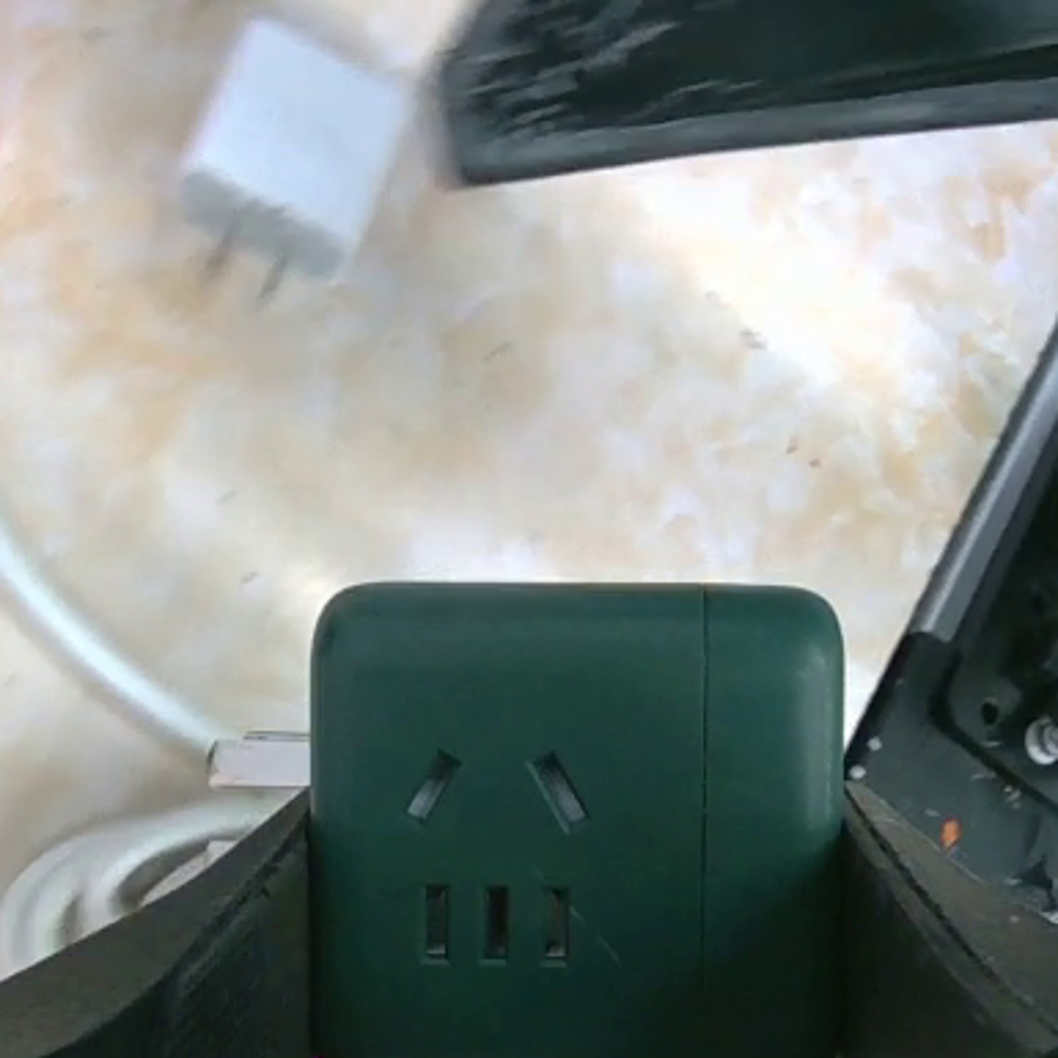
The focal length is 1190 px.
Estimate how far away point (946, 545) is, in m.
0.362
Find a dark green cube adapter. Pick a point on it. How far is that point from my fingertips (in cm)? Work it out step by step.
Where the fingertips would meet: pixel (585, 814), depth ≈ 14.9 cm
Dark green cube adapter: pixel (578, 735), depth ≈ 12.3 cm
Forward = object depth − fingertip depth = 12.3 − 14.9 = -2.6 cm
Right of the fingertips ≈ -0.1 cm
Down from the fingertips ≈ -1.2 cm
Total distance = √(forward² + right² + down²) = √((-2.6)² + (-0.1)² + (-1.2)²) = 2.9 cm
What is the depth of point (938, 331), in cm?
37.0
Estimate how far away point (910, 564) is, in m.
0.353
